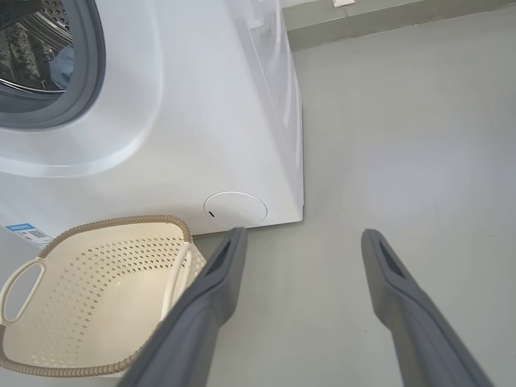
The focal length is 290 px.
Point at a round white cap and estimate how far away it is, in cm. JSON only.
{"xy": [235, 208], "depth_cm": 48.3}
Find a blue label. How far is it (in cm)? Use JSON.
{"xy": [27, 232], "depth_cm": 54.7}
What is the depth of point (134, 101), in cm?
34.9
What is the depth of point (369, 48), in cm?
89.7
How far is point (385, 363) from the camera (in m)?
0.359
